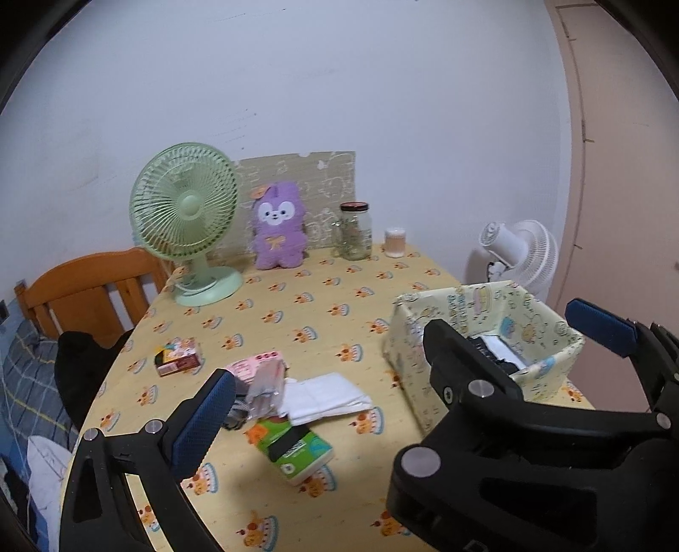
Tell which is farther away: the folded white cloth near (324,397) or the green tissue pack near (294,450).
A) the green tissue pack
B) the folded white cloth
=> B) the folded white cloth
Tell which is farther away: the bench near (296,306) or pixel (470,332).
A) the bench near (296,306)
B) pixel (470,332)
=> A) the bench near (296,306)
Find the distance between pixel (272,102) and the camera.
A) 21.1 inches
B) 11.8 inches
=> A) 21.1 inches
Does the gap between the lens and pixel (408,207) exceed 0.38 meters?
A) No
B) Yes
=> B) Yes
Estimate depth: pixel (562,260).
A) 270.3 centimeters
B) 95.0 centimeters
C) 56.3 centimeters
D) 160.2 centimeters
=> B) 95.0 centimeters
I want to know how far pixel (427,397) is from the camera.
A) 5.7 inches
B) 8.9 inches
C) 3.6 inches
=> B) 8.9 inches
